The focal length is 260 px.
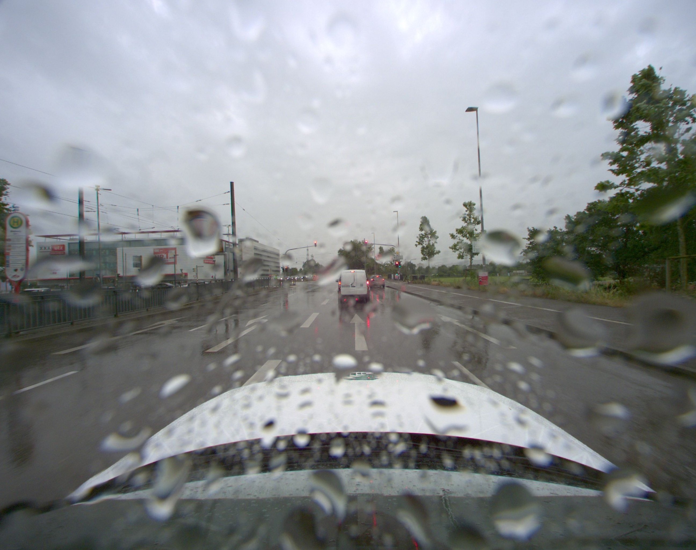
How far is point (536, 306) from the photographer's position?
9572 mm

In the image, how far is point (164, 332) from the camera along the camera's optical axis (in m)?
11.5

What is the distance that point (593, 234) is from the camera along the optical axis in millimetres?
41112

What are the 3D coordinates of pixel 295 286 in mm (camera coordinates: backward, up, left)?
(-37079, -1900, 8164)

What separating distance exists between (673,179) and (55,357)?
18.4m

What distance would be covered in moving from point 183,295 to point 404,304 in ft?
103

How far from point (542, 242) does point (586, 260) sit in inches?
352

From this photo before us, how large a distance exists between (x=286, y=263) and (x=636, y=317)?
3713 centimetres

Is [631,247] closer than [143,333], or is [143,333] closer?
[143,333]

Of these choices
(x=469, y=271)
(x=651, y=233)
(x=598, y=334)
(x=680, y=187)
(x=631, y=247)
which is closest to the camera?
(x=598, y=334)

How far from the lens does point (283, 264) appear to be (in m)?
39.3

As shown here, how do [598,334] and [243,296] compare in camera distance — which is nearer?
[598,334]

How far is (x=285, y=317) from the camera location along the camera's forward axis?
9.41 m

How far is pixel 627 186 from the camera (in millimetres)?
9046

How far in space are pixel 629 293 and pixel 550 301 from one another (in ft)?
7.43

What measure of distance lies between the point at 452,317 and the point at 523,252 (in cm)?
4877

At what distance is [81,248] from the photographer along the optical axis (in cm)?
1994

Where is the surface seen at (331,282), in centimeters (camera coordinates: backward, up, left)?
(-1382, -47, 113)

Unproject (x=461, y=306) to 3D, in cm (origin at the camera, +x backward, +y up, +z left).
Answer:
(-1103, -137, -460)

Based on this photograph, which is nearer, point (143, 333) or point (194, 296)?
point (143, 333)

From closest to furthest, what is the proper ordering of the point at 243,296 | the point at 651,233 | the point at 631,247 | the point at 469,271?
the point at 243,296 < the point at 469,271 < the point at 651,233 < the point at 631,247

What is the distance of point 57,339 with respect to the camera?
6664mm

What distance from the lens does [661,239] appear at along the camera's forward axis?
28552 millimetres
